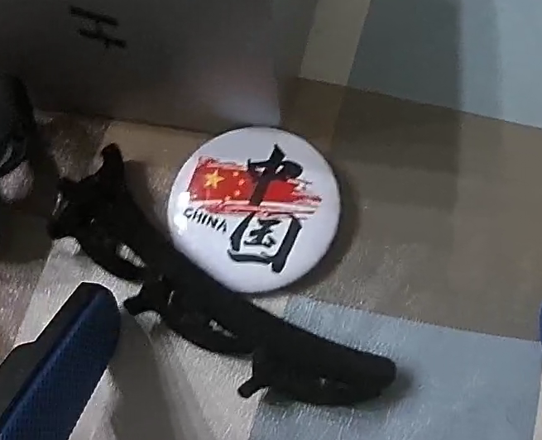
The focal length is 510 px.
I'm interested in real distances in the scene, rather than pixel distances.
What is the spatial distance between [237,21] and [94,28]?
3.6 cm

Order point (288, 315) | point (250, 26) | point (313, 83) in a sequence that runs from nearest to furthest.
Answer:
point (250, 26) < point (288, 315) < point (313, 83)

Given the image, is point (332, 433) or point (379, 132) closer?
point (332, 433)

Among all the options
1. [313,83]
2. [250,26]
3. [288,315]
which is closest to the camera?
[250,26]

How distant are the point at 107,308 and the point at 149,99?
5.5 centimetres

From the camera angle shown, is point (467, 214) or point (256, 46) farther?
point (467, 214)

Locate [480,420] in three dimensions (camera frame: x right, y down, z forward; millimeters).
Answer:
(46, 48, 105)

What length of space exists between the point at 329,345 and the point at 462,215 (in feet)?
0.162

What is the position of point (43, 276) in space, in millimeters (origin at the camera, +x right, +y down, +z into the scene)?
(-61, 17, 128)

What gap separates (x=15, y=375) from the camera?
81mm

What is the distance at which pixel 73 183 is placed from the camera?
0.131 meters

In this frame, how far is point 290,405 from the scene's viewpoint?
0.364 feet

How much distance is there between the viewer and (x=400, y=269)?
12.1cm

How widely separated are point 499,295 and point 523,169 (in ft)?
0.125

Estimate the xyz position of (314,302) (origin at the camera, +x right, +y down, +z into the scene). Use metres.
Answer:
(0.010, 0.020, 0.120)

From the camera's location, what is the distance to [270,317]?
0.113 metres

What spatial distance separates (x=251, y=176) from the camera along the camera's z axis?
126 mm

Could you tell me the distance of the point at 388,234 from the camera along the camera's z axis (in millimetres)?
125

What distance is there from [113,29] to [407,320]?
96 mm

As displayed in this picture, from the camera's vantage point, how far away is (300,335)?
0.109 m

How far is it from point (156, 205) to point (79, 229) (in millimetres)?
22

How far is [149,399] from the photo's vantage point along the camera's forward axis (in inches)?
4.48

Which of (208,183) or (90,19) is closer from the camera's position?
(90,19)
